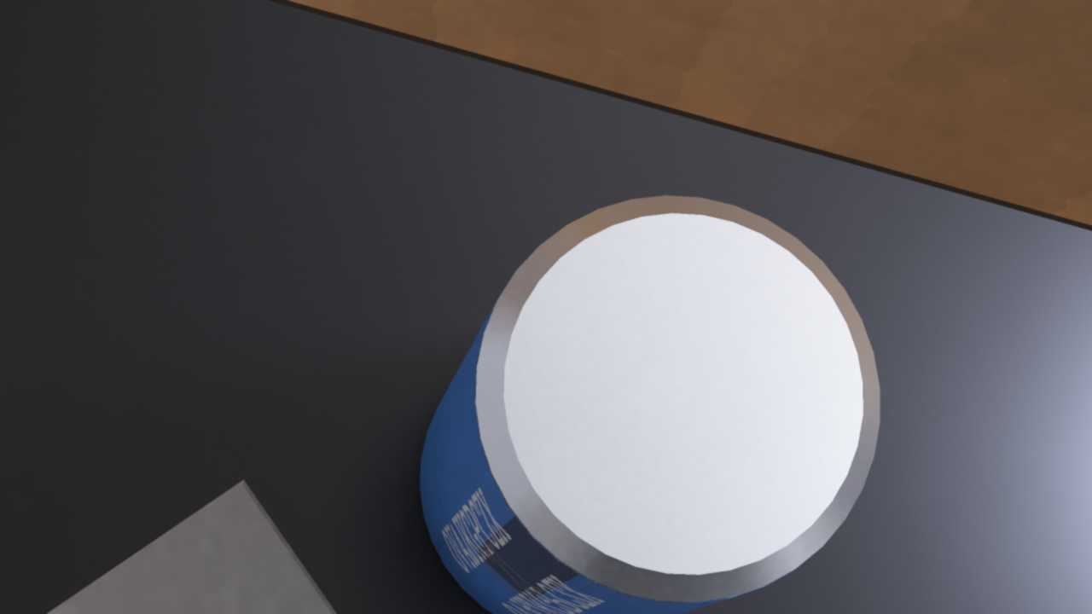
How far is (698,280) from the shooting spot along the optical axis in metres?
0.346

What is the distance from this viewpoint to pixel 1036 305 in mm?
482

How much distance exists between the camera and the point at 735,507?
0.339 m

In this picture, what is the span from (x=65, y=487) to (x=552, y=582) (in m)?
0.131

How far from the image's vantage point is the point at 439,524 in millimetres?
426

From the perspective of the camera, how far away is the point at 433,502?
425 mm

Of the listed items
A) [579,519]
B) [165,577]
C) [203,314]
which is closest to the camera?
[579,519]

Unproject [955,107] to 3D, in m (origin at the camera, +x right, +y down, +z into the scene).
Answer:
(0.213, -0.104, 1.120)

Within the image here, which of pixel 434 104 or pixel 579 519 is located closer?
pixel 579 519

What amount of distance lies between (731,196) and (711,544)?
15.4cm

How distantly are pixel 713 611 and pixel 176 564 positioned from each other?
115 millimetres

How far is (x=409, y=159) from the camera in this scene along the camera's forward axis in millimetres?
470

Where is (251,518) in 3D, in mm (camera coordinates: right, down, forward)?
(-58, 42, 423)

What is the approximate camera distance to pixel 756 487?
13.39 inches

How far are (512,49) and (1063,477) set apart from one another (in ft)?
2.486

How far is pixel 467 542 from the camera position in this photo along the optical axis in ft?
1.316

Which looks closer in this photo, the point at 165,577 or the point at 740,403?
the point at 740,403
